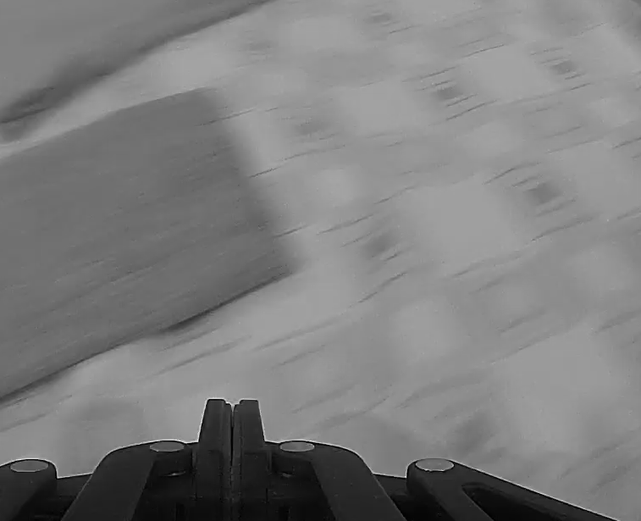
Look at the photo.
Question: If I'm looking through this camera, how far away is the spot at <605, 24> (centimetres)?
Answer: 35

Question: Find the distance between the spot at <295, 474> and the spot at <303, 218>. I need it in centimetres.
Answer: 17

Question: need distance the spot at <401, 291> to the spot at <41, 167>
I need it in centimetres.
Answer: 19

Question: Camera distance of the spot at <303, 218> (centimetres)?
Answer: 26

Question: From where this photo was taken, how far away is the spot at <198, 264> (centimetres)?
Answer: 25

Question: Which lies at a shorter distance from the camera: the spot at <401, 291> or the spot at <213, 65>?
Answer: spot at <401, 291>

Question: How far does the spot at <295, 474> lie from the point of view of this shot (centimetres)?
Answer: 9

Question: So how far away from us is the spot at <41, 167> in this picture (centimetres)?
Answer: 29

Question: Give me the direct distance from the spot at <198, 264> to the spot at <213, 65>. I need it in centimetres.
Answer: 15

